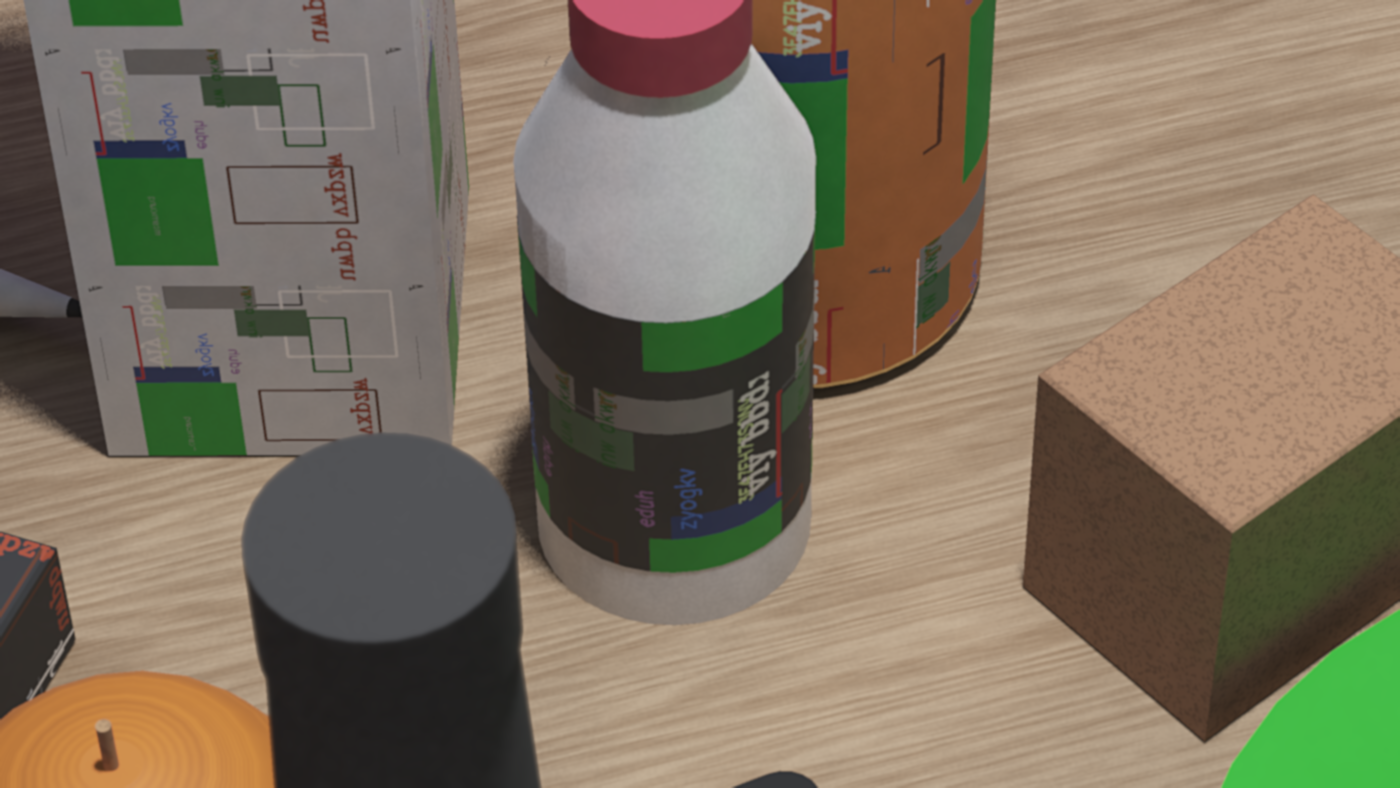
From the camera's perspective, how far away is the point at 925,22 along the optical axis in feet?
2.28

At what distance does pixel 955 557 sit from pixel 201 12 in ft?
0.57

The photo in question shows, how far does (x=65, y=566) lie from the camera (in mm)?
731

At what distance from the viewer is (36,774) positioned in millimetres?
621

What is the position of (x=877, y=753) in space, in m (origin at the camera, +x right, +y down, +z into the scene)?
(0.031, 0.064, 0.700)

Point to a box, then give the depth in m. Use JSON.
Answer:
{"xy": [1228, 469], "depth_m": 0.666}

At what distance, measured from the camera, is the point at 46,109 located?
26.85 inches

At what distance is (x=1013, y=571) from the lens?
727mm

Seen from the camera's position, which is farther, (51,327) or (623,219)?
(51,327)

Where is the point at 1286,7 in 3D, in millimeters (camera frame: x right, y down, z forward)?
(123, -81, 830)

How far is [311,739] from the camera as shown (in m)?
0.44

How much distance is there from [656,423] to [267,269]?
0.268ft

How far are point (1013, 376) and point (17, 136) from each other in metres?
0.21

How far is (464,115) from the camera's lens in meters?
0.81

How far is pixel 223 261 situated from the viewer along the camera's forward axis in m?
0.71

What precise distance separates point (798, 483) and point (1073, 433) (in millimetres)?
56

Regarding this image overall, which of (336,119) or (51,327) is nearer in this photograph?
(336,119)

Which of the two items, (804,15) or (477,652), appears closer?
(477,652)
